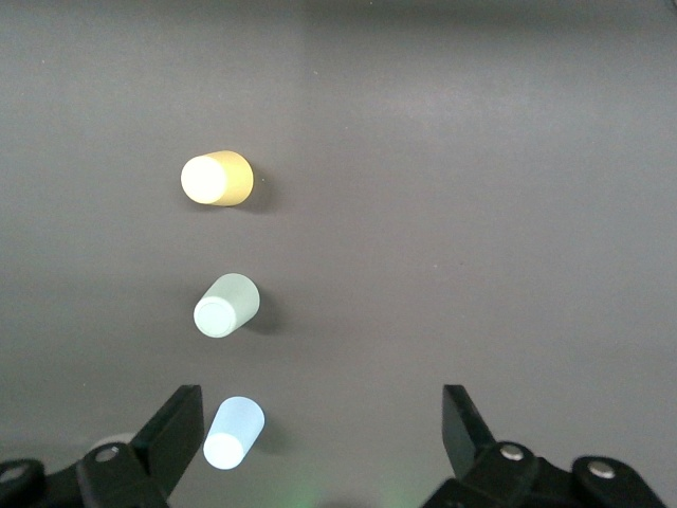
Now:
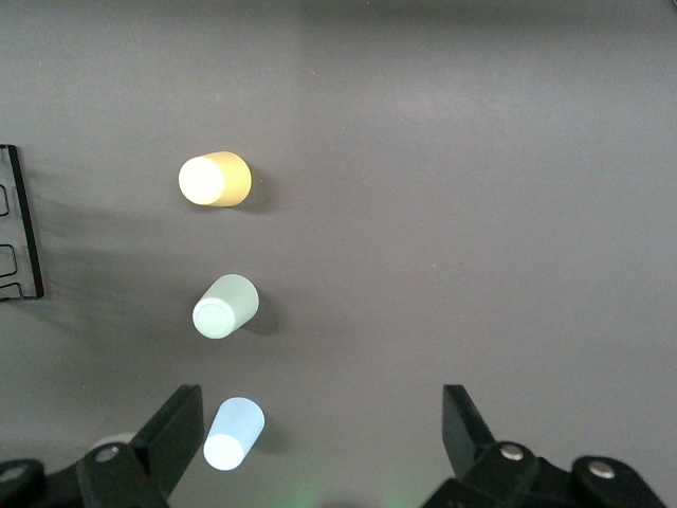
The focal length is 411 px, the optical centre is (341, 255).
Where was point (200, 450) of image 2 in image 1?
[200, 449]
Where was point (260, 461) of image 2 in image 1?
[260, 461]
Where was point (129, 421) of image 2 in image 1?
[128, 421]
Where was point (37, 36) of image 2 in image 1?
[40, 34]
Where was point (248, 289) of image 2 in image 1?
[249, 288]
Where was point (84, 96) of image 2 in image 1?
[86, 94]
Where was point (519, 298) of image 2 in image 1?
[520, 300]
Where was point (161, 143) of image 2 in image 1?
[163, 142]
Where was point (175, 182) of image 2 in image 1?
[177, 181]
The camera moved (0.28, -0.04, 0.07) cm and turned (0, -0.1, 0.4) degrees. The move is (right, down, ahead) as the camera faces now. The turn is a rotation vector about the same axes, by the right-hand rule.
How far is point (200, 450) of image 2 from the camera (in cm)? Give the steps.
Same point in image 1: (200, 449)
Lens distortion: small
Corrected for the turn = (200, 449) rotated by (0, 0.1, -0.4) degrees = (202, 450)
Parallax in x = 202 - 200 = 2 px, too small to triangulate
Estimated depth: about 66.8 cm
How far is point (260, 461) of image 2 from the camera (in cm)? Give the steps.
Same point in image 1: (260, 461)
Lens distortion: small
Corrected for the turn = (260, 461) rotated by (0, 0.1, -0.4) degrees = (262, 461)
Parallax in x = 262 - 260 = 2 px, too small to triangulate
Estimated depth: about 66.6 cm
